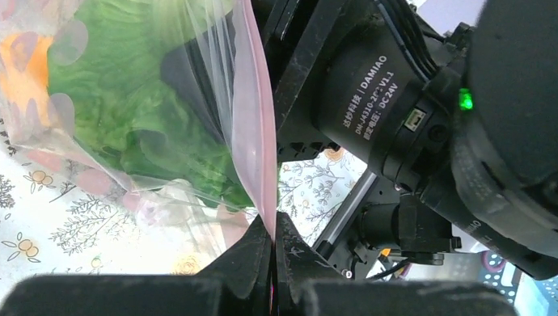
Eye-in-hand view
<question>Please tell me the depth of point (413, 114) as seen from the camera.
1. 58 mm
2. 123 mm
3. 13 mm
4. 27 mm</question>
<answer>2</answer>
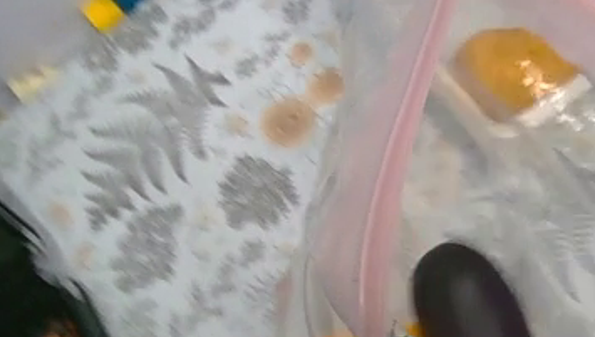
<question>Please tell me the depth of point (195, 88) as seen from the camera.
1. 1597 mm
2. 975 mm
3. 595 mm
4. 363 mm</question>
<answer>3</answer>
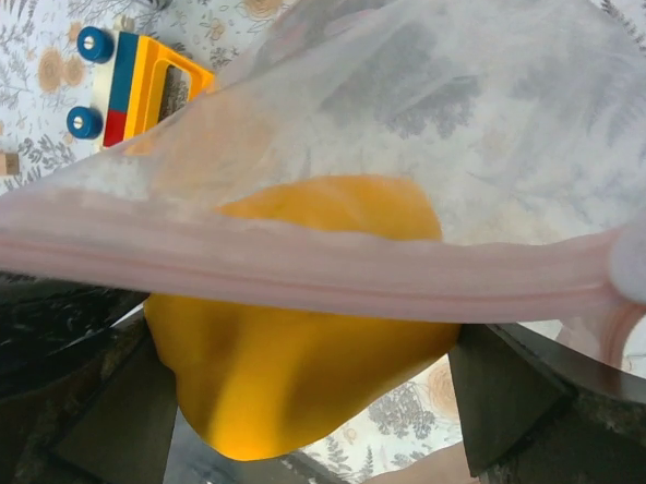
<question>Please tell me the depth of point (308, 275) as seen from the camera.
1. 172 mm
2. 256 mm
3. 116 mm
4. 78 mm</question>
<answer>4</answer>
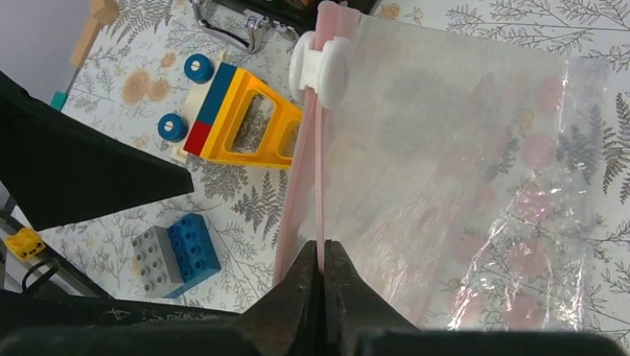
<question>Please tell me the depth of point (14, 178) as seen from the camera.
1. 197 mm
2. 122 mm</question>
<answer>1</answer>
